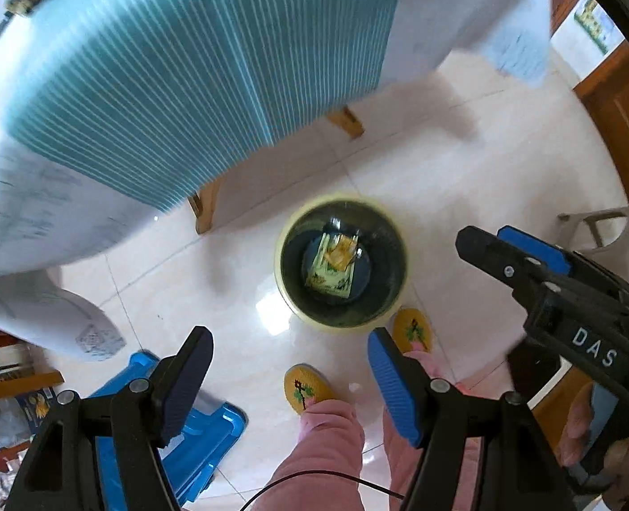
(1) What distance is the surface at (253, 118) from the camera at?
Solution: 171 millimetres
(2) For the surface at (107, 68) and the surface at (456, 110), which is farther from the camera?
Solution: The surface at (456, 110)
(3) How far is the surface at (466, 142) from me, looking through this camera?
Solution: 707 millimetres
(4) closer one? the surface at (140, 395) / the surface at (208, 382)
Solution: The surface at (140, 395)
